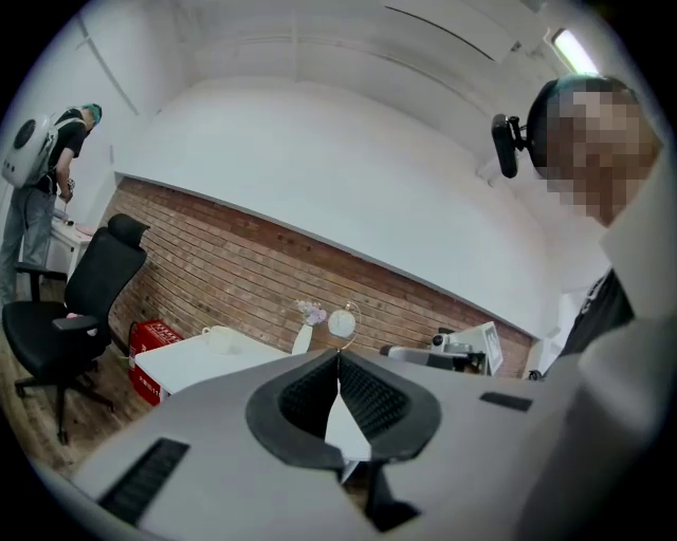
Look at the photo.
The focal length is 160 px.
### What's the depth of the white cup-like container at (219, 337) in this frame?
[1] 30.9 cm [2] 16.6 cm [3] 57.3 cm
3

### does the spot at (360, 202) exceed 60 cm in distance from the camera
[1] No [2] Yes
2

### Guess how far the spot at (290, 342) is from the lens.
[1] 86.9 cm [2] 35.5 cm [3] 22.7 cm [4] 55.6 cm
1

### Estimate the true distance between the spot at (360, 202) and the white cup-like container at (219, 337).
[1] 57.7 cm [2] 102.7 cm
2

